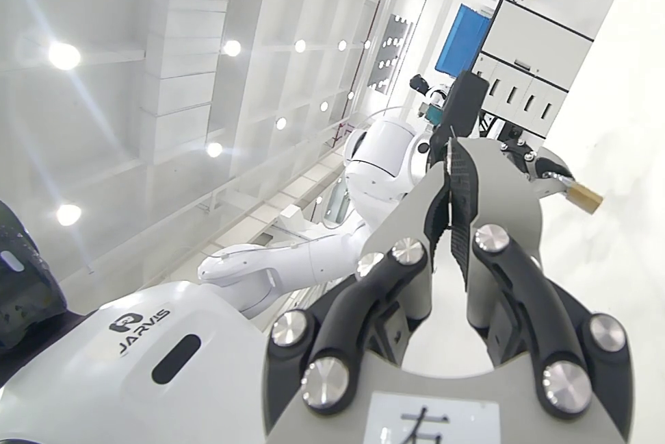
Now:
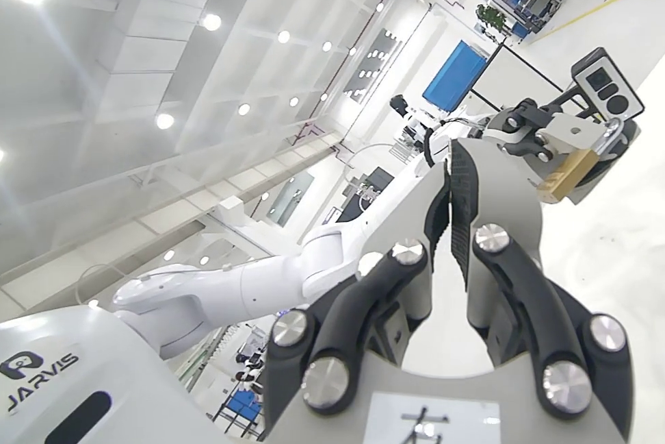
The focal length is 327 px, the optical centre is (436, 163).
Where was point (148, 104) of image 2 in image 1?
[196, 137]
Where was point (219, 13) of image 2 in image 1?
[236, 38]
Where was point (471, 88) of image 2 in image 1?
[481, 50]
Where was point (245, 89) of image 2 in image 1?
[278, 104]
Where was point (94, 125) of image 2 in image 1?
[154, 166]
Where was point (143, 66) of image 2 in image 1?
[183, 102]
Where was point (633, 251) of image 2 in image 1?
[612, 146]
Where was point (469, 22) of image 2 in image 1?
out of view
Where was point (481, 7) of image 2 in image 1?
out of view
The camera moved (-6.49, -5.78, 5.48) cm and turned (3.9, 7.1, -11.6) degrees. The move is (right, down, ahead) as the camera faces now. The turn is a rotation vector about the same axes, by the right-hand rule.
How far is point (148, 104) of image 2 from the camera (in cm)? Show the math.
Same point in image 1: (196, 137)
Lens distortion: too large to triangulate
Depth ≈ 336.3 cm
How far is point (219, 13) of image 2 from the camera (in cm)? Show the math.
Same point in image 1: (236, 38)
Lens distortion: too large to triangulate
Depth ≈ 351.4 cm
